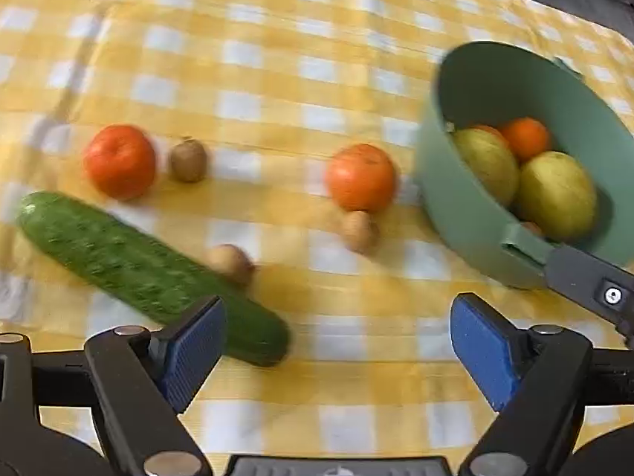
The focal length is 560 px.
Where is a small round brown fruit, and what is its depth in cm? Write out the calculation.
Position in the image: (230, 262)
Edges: (211, 249), (251, 277)
Size in the image = √((251 - 211)² + (277 - 249)²) = 49 px
Real size ≈ 2.6 cm
Distance from the camera = focal length × real size / size in the image = 560 × 2.6 / 49 = 29.7 cm
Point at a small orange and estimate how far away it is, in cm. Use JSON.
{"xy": [118, 158], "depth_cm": 28.5}
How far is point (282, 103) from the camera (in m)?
0.399
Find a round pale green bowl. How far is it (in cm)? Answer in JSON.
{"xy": [493, 84], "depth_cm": 41.8}
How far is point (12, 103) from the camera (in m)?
0.317
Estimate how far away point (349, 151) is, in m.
0.349
